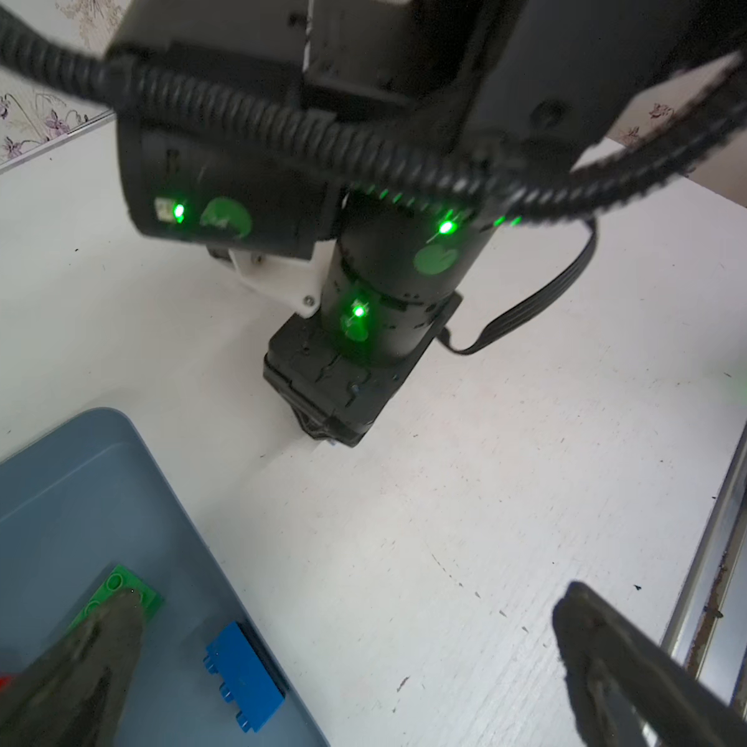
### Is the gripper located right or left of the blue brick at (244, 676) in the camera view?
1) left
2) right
2

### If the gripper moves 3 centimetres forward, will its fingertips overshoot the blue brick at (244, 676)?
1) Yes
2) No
2

